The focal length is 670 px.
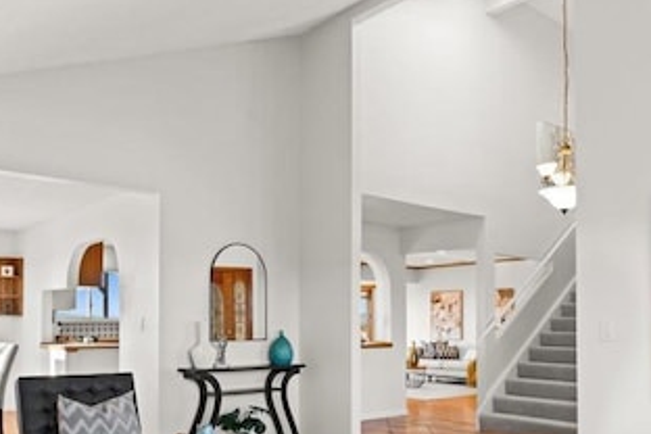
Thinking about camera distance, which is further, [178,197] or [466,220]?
[466,220]

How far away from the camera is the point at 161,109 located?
550cm

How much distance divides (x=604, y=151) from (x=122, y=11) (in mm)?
2907

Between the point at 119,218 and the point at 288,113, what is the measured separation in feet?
6.04

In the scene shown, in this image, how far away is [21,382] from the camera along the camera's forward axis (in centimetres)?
376

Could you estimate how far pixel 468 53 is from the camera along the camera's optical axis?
26.8 ft

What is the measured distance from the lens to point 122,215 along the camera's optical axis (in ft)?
20.1

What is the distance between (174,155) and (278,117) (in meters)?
1.16

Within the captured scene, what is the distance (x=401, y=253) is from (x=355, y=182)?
9.07ft

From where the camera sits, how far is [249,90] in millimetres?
6095

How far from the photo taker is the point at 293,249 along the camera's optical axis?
6225mm

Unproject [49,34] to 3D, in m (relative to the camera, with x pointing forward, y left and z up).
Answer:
(3.85, 1.57, 1.01)

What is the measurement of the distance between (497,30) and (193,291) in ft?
17.0

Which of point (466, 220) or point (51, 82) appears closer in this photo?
point (51, 82)

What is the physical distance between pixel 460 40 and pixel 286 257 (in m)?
3.57

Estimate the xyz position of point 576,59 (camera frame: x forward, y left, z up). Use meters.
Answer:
(4.36, -1.53, 0.94)

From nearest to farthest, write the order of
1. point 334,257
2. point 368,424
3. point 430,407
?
1. point 334,257
2. point 368,424
3. point 430,407

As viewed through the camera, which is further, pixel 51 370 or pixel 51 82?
pixel 51 370

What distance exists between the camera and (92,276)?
8.15 metres

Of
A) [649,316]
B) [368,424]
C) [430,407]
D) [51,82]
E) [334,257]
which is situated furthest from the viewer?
[430,407]

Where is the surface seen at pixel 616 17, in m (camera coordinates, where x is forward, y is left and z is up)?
(4.20, -1.69, 1.14)

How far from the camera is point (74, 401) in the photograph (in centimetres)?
376

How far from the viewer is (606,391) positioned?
3963 millimetres
